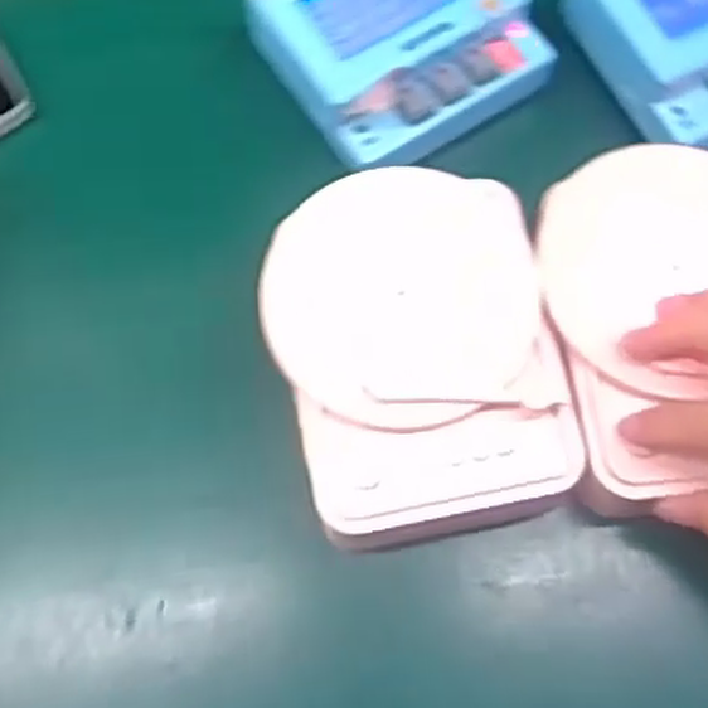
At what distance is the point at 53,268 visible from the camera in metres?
0.506

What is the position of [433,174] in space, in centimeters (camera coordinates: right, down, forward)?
(3.2, -7.2, 38.7)

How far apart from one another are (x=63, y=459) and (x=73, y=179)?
14.1cm

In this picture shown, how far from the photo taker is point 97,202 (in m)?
0.507

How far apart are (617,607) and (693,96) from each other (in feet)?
0.731

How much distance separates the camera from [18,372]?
19.88 inches

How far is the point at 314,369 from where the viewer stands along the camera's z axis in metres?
0.365

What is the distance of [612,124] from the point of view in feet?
1.469

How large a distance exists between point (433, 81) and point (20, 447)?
0.273 meters

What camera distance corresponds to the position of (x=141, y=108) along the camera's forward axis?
501mm

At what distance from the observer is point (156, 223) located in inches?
20.33

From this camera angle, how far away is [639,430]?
354mm

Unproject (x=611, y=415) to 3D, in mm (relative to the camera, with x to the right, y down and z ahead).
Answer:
(93, 20, 359)

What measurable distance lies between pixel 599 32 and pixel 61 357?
1.008ft

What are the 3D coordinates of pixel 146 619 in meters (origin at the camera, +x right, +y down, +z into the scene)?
(-0.076, 0.095, 0.390)

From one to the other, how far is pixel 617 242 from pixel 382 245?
0.297 feet

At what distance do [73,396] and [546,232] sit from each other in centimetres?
26.5

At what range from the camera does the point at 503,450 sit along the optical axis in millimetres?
363
